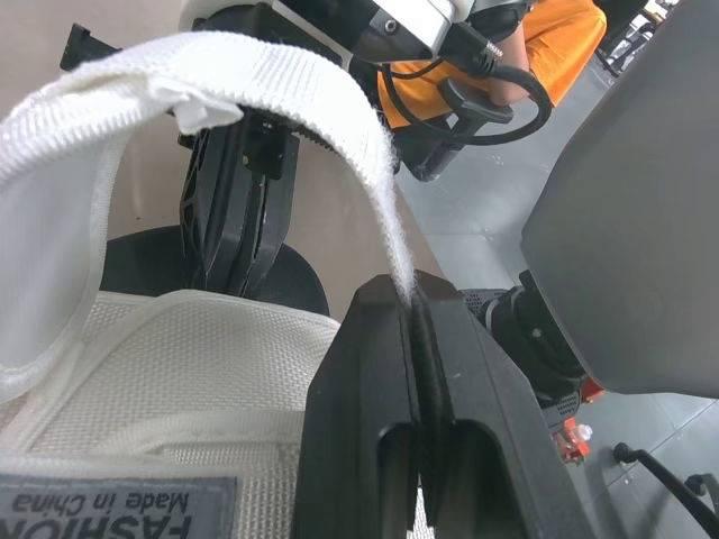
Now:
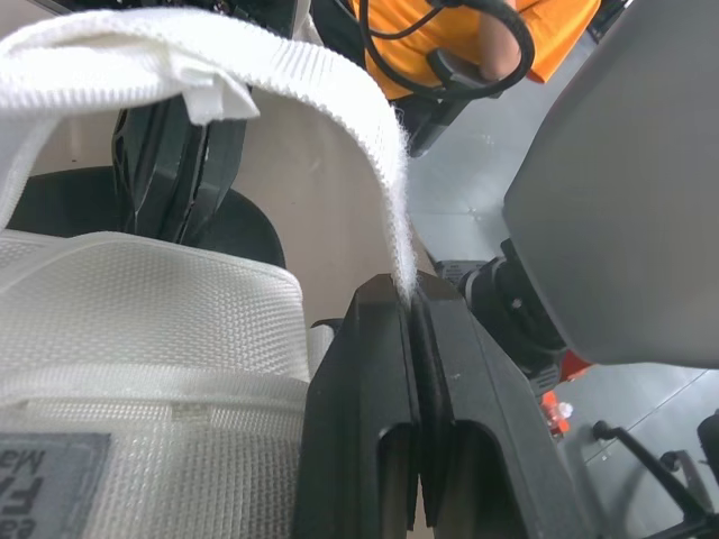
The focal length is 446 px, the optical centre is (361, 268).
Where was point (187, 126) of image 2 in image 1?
[247, 193]
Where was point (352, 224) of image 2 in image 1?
[380, 263]
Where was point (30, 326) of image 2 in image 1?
[134, 378]
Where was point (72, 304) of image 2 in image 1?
[163, 358]
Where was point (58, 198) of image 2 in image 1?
[134, 256]
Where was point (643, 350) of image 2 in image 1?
[659, 379]
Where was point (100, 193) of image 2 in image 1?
[168, 251]
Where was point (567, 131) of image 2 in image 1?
[580, 171]
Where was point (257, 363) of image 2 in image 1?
hidden
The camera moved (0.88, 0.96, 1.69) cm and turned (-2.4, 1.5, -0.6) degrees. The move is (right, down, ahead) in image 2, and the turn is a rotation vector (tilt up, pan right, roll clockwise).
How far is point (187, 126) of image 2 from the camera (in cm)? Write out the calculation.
In image 1: (247, 193)
Lens distortion: small
Without the rotation = (247, 193) rotated by (2.4, -1.5, 0.6) degrees = (234, 172)
Parallax in x = 234 - 187 = 47 px
Pixels from centre = 234 - 361 = -127 px
Depth = (focal length × move right - pixels from centre × move ahead) / parallax = (446 × 0.88 - (-127) × 1.69) / 47 = (392.48 - (-214.63)) / 47 = 607.11 / 47 = 12.9 cm
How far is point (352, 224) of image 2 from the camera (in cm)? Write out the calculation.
In image 1: (380, 263)
Lens distortion: small
Without the rotation = (380, 263) rotated by (2.4, -1.5, 0.6) degrees = (368, 244)
Parallax in y = 244 - 224 = 20 px
Pixels from centre = 244 - 268 = -24 px
Depth = (focal length × move down - pixels from centre × move ahead) / parallax = (446 × 0.96 - (-24) × 1.69) / 20 = (428.16 - (-40.56)) / 20 = 468.72 / 20 = 23.4 cm
